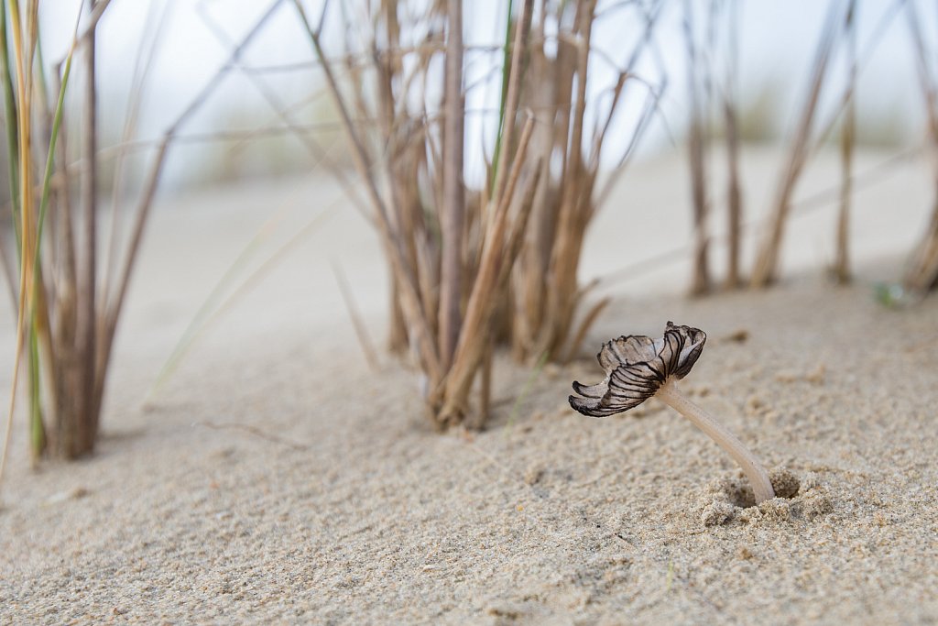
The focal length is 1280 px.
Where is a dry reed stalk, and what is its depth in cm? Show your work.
Location: (486, 291)
Edge pixels: (447, 424), (532, 117)
Apparent size = sqrt((532 - 447)**2 + (424 - 117)**2) = 319 px
Actual size ~ 12.2 cm
Distance = focal length * actual size / apparent size = 1280 * 12.2 / 319 = 49.0 cm
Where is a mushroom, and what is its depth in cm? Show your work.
Location: (659, 382)
Edge pixels: (603, 346), (774, 491)
Apparent size = sqrt((774 - 603)**2 + (491 - 346)**2) = 224 px
Actual size ~ 6.6 cm
Distance = focal length * actual size / apparent size = 1280 * 6.6 / 224 = 37.7 cm
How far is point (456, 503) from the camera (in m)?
0.456
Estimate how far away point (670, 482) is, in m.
0.446
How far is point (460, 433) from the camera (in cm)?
51.3
